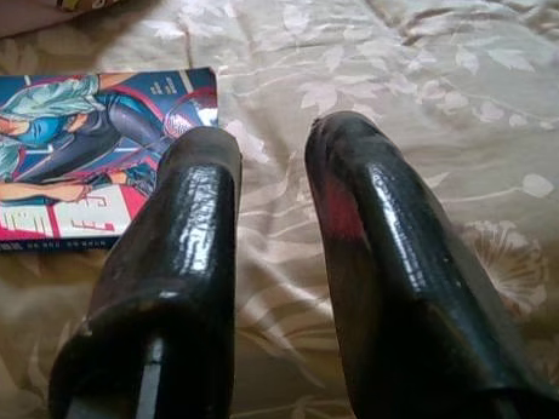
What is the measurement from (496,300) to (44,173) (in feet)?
0.970

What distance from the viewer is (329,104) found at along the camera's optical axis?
38.7 centimetres

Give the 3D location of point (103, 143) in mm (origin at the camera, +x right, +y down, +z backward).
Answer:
(-120, -45, -327)

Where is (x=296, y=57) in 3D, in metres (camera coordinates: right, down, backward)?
(0.014, -0.133, -0.419)

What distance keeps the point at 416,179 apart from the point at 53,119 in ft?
1.049

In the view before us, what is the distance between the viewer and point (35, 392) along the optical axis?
289 mm

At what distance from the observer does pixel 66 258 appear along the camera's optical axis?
0.940 feet

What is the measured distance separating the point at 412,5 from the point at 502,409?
1.610 feet

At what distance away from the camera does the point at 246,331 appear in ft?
0.973

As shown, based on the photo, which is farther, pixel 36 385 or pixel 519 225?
pixel 519 225

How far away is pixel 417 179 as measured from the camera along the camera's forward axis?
3.12 inches

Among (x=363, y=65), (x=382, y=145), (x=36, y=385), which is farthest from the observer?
(x=363, y=65)

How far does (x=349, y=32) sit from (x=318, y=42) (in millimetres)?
37

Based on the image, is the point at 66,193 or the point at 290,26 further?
the point at 290,26

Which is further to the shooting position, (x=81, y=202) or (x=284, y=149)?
(x=284, y=149)

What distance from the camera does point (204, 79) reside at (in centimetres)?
36.4

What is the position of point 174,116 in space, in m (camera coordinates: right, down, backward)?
(-0.077, -0.067, -0.348)

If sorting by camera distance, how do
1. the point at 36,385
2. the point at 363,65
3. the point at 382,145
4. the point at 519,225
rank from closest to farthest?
the point at 382,145, the point at 36,385, the point at 519,225, the point at 363,65

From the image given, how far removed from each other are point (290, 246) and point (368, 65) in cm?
19.7

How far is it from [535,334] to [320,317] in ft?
0.540

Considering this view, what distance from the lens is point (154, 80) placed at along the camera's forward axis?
363 millimetres

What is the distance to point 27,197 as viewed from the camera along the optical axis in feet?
0.971

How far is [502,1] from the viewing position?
504 millimetres
